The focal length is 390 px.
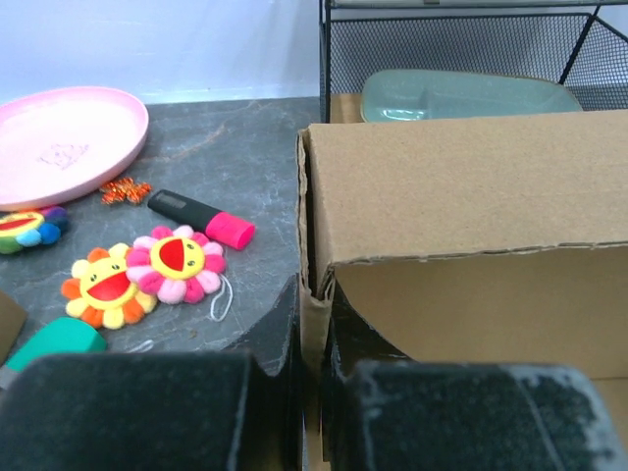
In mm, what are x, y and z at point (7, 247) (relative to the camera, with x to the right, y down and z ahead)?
(-245, 9, 299)

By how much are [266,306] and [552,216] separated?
0.22m

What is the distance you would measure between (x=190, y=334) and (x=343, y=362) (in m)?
0.23

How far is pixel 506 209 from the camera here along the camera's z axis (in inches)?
3.47

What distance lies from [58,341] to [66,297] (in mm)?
57

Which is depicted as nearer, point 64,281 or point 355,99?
point 64,281

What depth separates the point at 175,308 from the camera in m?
0.28

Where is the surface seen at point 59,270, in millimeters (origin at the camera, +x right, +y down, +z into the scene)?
(-210, 27, 307)

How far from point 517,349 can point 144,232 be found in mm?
296

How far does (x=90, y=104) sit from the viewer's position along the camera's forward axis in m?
0.44

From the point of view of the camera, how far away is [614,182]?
9.5cm

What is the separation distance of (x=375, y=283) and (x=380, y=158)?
0.07 m

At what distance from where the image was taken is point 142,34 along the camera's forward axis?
440mm

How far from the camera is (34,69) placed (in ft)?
1.51

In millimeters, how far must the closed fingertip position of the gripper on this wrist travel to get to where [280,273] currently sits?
157

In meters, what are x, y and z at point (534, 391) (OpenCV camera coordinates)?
(0.018, 0.013, 0.032)

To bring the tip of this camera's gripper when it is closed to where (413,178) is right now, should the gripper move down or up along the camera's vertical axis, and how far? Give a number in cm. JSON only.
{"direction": "up", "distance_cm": 3.3}

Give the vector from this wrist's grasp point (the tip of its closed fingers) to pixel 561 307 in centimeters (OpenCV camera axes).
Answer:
(11.8, 1.5, 3.3)

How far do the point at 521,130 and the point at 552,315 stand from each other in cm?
11.5

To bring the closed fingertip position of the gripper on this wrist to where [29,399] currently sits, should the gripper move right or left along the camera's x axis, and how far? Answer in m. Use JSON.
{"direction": "left", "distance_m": 0.023}

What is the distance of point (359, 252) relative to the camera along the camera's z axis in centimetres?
8.0

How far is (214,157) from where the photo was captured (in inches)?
15.84

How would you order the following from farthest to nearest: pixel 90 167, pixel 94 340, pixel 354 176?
pixel 90 167, pixel 94 340, pixel 354 176

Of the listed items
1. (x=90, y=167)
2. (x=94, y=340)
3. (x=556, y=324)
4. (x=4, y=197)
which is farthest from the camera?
(x=90, y=167)

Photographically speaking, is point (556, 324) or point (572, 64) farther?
point (572, 64)

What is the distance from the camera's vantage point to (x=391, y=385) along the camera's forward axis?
1.28 inches

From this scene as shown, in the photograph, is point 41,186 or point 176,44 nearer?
point 41,186
